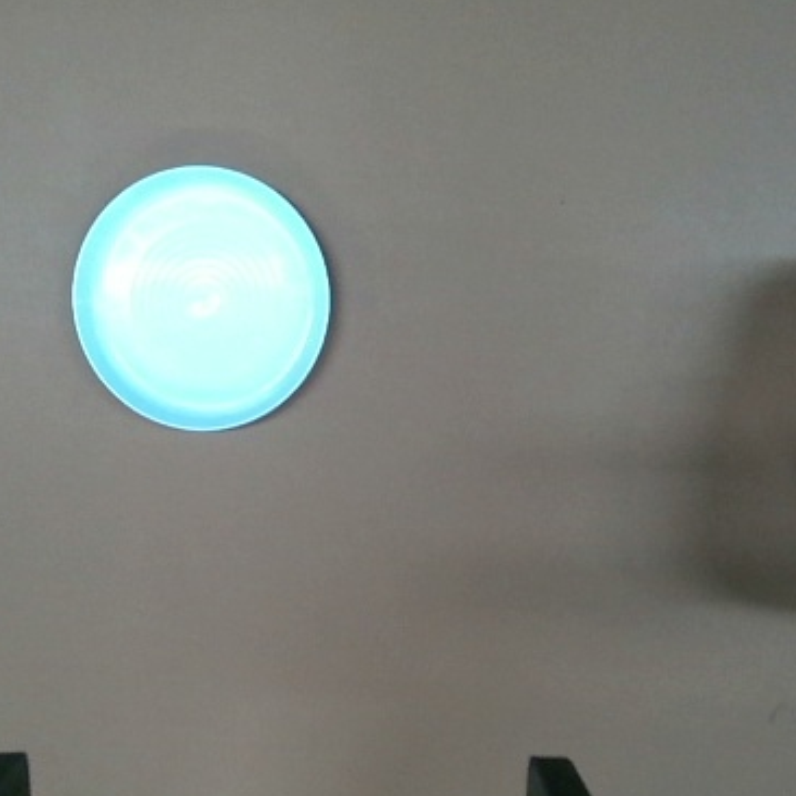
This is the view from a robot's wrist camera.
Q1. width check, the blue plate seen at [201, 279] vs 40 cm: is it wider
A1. no

